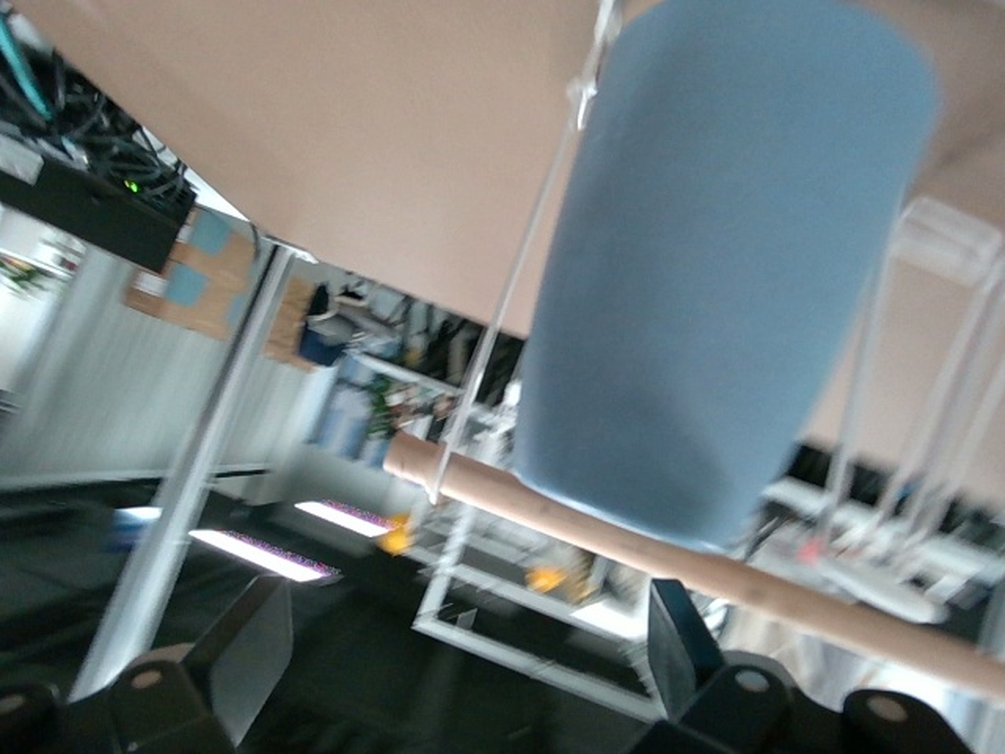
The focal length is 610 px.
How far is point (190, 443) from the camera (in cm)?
82.6
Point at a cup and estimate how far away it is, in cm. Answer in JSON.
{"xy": [723, 269], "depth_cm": 11.9}
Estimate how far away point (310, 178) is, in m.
0.54
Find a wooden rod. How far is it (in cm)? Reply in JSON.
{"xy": [850, 613], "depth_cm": 18.6}
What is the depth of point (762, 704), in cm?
9.8
